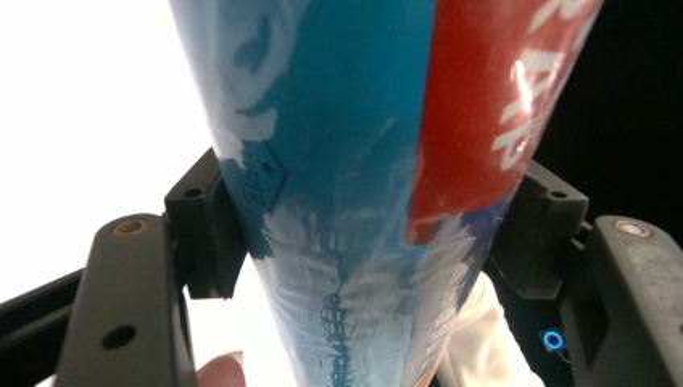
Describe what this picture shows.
A close-up of a shiny blue and red printed package or container between two dark gripper jaws, with a bright white area on the left and a dark area on the right.
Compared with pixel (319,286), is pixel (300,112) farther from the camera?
No.
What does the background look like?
Bright white on the left, black on the right
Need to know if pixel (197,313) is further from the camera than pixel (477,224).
Yes.
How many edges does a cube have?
A cube has twelve edges.
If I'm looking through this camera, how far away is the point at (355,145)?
6 centimetres.
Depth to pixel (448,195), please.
6 centimetres.
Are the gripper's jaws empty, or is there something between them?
There is a shiny printed item between the jaws.
